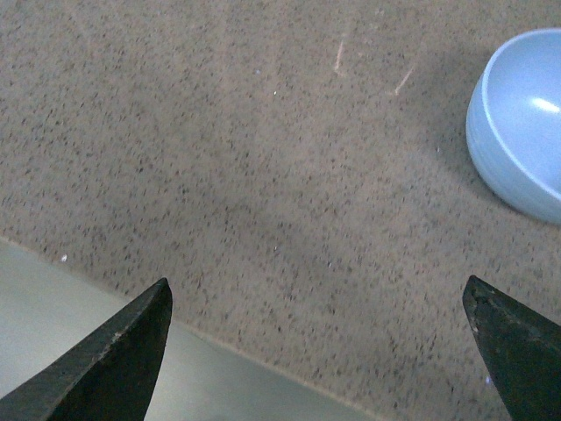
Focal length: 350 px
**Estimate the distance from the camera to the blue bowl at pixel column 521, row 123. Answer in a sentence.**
Along the camera's viewing axis, the blue bowl at pixel column 521, row 123 is 264 millimetres out.

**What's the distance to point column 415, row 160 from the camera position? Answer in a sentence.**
The picture puts point column 415, row 160 at a depth of 248 millimetres.

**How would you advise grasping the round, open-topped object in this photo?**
It would be advisable to place one finger inside the rim and the other outside, then close gently on the wall.

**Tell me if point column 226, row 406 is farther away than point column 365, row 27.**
No

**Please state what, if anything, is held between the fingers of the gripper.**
The gripper is not holding anything; its two dark fingers are apart with nothing between them.

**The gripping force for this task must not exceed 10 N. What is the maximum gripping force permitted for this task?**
10 N

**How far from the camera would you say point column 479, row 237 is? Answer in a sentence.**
The distance from the camera to point column 479, row 237 is 230 millimetres.

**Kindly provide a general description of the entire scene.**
The photo looks down on a grey-brown surface covered with light speckles, with its edge running diagonally across the lower left. A pale blue, bowl-like vessel is partly visible at the upper right. Two dark gripper fingers extend into view from the lower left and lower right.

